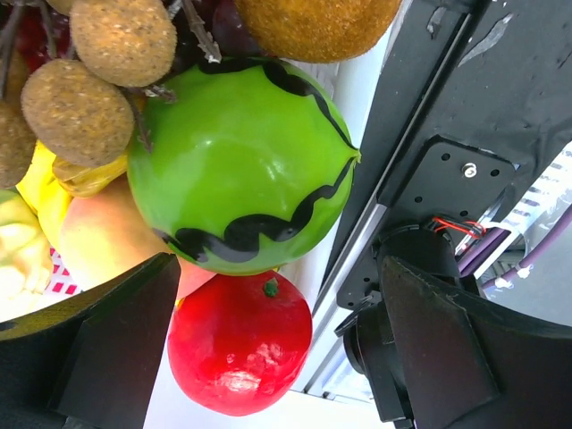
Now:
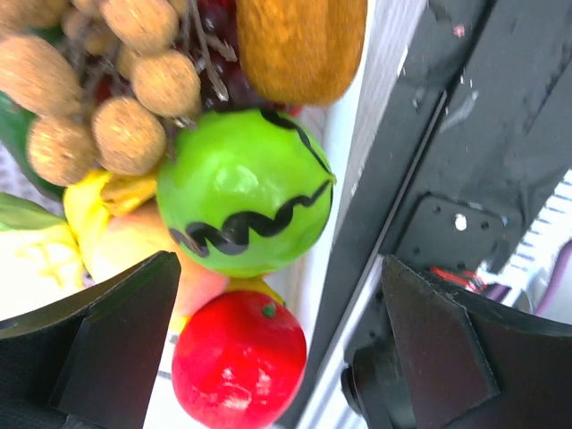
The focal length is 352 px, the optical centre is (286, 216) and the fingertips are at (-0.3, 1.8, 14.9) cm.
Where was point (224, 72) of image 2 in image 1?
[204, 2]
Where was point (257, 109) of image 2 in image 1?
[259, 66]
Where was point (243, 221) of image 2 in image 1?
[252, 227]
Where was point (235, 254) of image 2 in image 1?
[241, 261]
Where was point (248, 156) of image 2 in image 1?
[254, 140]
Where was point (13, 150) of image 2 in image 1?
out of view
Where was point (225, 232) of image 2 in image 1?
[228, 240]
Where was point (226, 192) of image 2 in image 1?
[227, 190]
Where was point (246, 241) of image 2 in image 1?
[255, 249]
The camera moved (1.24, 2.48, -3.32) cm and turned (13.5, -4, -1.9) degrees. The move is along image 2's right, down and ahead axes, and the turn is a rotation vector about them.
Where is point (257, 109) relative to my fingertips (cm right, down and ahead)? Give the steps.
Match in image 1: (259, 66)
Lens distortion: small
Without the rotation = (259, 66) rotated by (-13.5, 4, 1.9) degrees = (288, 156)
Disparity in y = 156 - 109 = 47 px
Pixels from centre = 156 - 216 = -60 px
Depth = (focal length · move down - pixels from centre · move ahead) / disparity = (352 · 2.48 - (-60) · (-3.32)) / 47 = (872.96 - 199.2) / 47 = 673.76 / 47 = 14.3 cm
Right of the camera = (x - centre x) · depth / focal length = (257 - 286) · 14.3 / 352 = -1.2 cm
Down from the camera = (y - centre y) · depth / focal length = (109 - 216) · 14.3 / 352 = -4.3 cm
Offset = (right, down, depth) - fingertips = (-1.2, -4.3, 14.3) - (-0.3, 1.8, 14.9) = (-0.9, -6.1, -0.6) cm
Between the fingers? no
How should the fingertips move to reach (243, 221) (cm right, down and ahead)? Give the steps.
Match in image 1: (252, 227)
Lens distortion: small
Without the rotation = (252, 227) rotated by (-13.5, 4, 1.9) degrees = (274, 311)
Disparity in y = 311 - 221 = 90 px
Pixels from centre = 311 - 216 = 95 px
Depth = (focal length · move down - pixels from centre · move ahead) / disparity = (352 · 2.48 - 95 · (-3.32)) / 90 = (872.96 - (-315.4)) / 90 = 1188.36 / 90 = 13.2 cm
Right of the camera = (x - centre x) · depth / focal length = (243 - 286) · 13.2 / 352 = -1.6 cm
Down from the camera = (y - centre y) · depth / focal length = (221 - 216) · 13.2 / 352 = 0.2 cm
Offset = (right, down, depth) - fingertips = (-1.6, 0.2, 13.2) - (-0.3, 1.8, 14.9) = (-1.3, -1.6, -1.7) cm
Between the fingers? no
